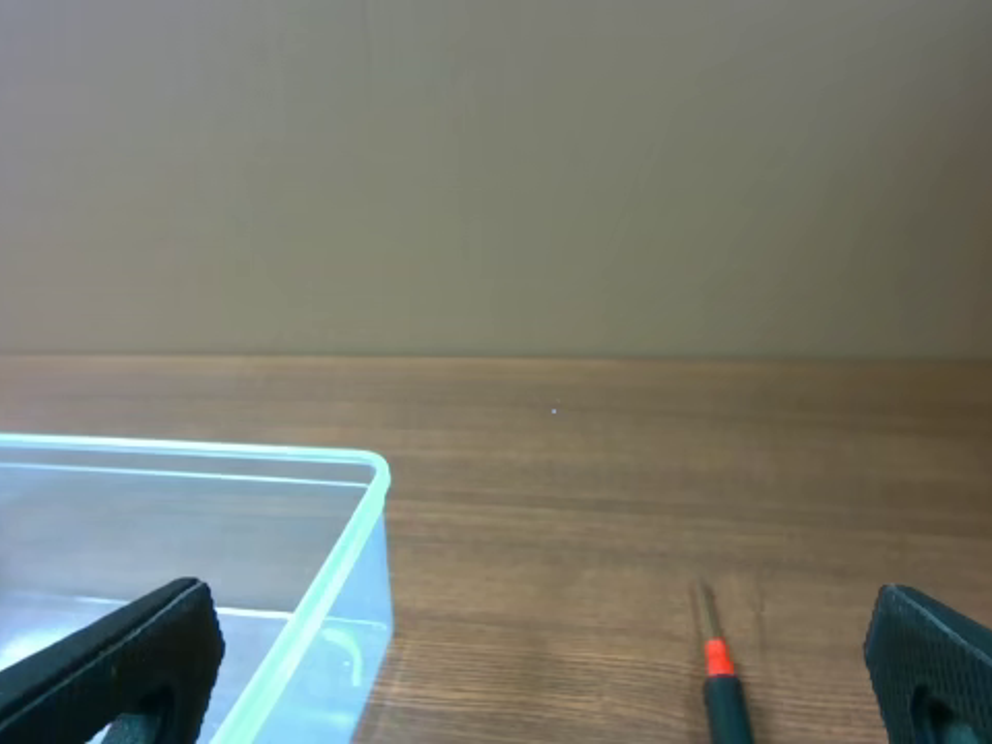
the container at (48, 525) fingertip range - 38.7 centimeters.
